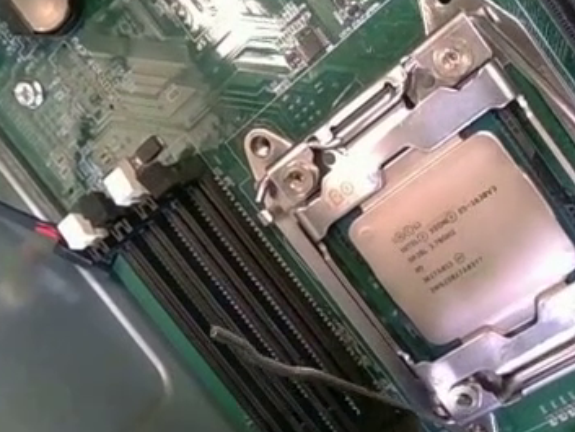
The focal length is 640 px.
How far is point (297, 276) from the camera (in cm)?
17.4
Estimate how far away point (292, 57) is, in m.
0.156
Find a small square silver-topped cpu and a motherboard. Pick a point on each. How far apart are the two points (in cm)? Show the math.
Small square silver-topped cpu: pixel (461, 240), depth ≈ 15.1 cm
Motherboard: pixel (370, 61), depth ≈ 15.1 cm
Gap across the image ≈ 4.7 cm
Depth gap = 15.1 - 15.1 = 0.0 cm
Distance = √(gap across the image² + depth gap²) = √(4.7² + 0.0²) = 4.7 cm
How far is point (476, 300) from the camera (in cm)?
15.5
